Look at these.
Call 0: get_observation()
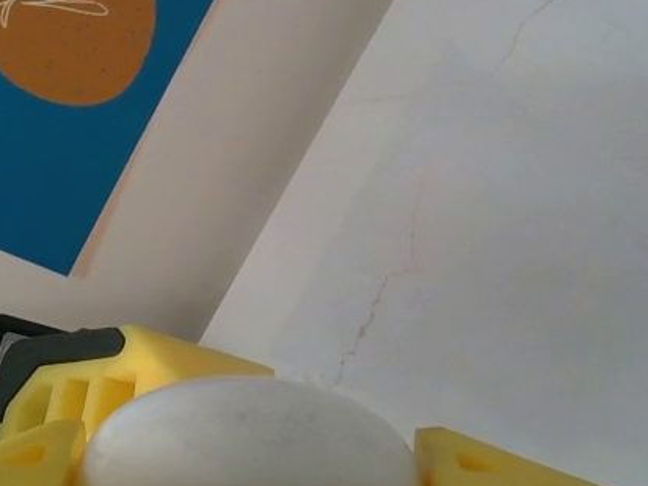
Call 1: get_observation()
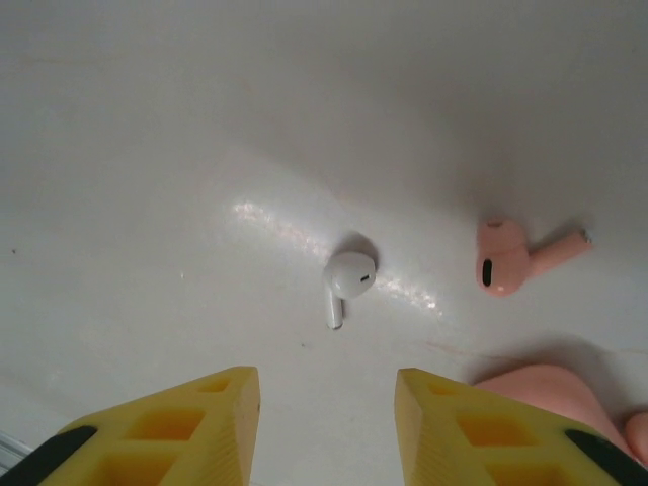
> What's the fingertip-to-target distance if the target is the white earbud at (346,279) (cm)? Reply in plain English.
It measures 4.3 cm.
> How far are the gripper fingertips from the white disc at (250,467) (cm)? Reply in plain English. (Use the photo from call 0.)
About 2.0 cm from the white disc at (250,467).
